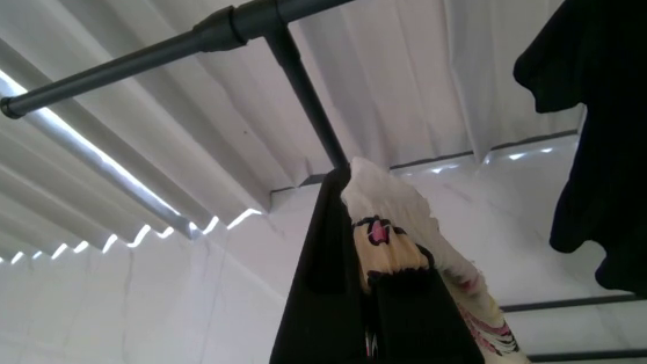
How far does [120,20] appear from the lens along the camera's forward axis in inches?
40.70

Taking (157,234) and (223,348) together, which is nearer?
(223,348)

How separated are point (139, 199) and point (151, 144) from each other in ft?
1.16

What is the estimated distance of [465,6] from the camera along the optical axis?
41.11 inches

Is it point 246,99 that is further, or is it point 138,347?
point 138,347

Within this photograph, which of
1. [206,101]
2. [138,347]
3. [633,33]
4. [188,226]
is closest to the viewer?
[633,33]

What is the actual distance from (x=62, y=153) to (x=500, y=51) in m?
1.58

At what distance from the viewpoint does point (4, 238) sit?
1940 millimetres

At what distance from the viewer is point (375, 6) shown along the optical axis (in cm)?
106.6

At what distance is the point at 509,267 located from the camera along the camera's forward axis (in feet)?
3.94

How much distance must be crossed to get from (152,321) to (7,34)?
1.16 meters

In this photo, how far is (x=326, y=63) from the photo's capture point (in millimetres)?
1166

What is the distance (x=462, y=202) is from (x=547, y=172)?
315mm

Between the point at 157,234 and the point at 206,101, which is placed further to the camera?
the point at 157,234

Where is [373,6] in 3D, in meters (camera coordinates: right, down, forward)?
(0.143, -0.498, 1.065)

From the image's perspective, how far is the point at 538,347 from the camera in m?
1.05

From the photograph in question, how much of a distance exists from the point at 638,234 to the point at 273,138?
3.847 feet

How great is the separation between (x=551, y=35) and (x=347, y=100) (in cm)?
86.3

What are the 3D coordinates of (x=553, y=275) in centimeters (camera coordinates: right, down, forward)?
(70.4, 28.6, 114.1)

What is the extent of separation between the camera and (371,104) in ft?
4.47

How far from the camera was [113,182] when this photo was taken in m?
1.49

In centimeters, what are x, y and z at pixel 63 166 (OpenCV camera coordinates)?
(-101.7, -6.1, 144.3)

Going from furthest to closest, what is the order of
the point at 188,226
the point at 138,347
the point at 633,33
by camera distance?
1. the point at 188,226
2. the point at 138,347
3. the point at 633,33
